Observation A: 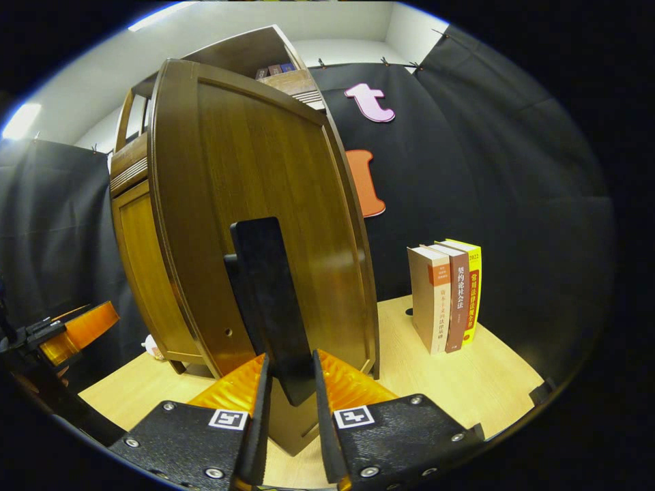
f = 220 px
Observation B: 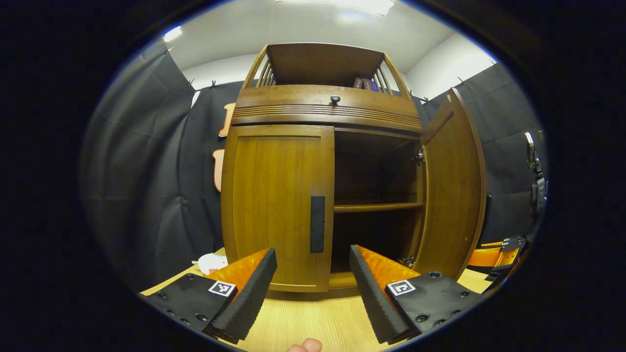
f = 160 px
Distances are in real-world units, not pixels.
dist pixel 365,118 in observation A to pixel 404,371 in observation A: 118.7 cm
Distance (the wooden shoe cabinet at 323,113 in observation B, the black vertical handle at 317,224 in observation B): 30.1 cm
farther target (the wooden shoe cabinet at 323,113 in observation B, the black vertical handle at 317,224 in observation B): the wooden shoe cabinet
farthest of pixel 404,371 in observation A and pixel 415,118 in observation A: pixel 415,118 in observation A
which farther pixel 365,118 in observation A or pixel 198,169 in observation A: pixel 365,118 in observation A
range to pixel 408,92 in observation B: 38.5 cm
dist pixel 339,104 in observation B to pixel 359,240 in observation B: 67.8 cm
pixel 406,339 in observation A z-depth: 58.4 cm
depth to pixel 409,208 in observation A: 94.6 cm
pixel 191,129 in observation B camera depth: 76.6 cm
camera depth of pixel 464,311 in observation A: 42.3 cm
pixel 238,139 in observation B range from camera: 34.4 cm
